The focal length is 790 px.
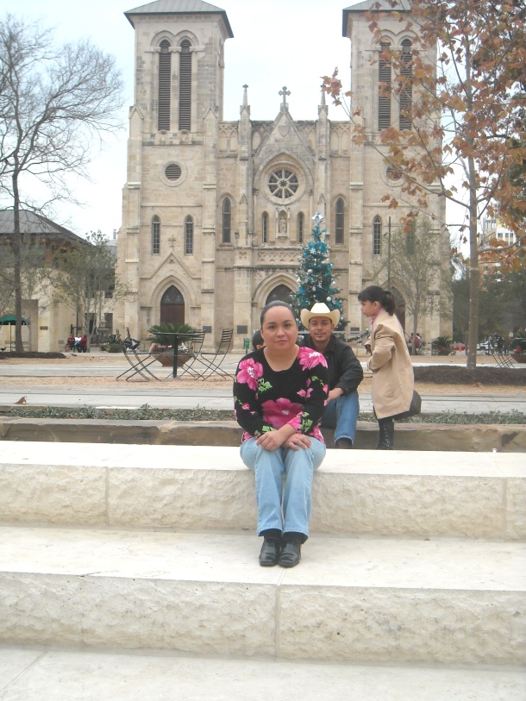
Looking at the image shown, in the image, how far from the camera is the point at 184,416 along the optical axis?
8016 millimetres

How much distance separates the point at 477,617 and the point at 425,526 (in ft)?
2.94

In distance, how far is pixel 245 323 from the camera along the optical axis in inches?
1957

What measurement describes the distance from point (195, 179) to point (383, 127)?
1236 cm

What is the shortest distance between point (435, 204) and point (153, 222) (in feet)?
58.7

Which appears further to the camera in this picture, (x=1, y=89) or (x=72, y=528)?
(x=1, y=89)

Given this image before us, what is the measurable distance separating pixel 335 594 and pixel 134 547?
3.73 ft

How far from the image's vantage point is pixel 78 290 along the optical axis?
47.9 meters

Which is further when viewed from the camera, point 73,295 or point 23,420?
point 73,295

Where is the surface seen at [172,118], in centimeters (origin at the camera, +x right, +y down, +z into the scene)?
(-586, -1494, 5119)

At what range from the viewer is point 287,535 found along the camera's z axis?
12.3 ft

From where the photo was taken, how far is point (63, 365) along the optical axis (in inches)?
1042

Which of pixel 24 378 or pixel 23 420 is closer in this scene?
pixel 23 420

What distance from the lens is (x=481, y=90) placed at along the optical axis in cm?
1467

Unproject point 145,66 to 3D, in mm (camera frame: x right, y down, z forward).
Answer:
(-7653, -18446, 51688)

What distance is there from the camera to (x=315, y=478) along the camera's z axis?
4.22 metres

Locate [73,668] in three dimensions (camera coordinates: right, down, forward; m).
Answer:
(-0.78, 1.31, 3.28)

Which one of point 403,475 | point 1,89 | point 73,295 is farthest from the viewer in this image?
point 73,295

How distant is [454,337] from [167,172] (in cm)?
3147

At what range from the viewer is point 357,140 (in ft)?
48.6

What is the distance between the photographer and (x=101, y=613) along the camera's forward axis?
3.45 metres

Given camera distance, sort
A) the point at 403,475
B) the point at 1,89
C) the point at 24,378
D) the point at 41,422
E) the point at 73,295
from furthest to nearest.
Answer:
the point at 73,295 → the point at 1,89 → the point at 24,378 → the point at 41,422 → the point at 403,475

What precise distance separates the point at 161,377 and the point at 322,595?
52.0 feet
